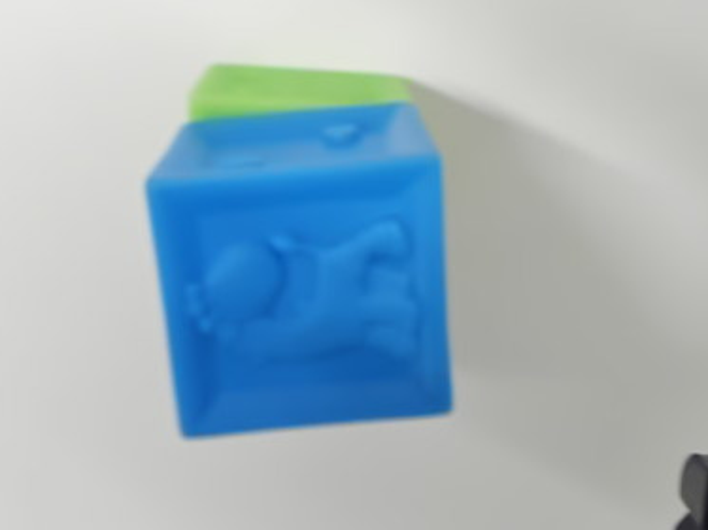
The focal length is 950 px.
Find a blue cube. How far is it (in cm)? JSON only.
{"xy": [297, 221], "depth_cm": 17.7}
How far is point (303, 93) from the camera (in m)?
0.235
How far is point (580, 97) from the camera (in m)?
0.270
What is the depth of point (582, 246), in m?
0.282
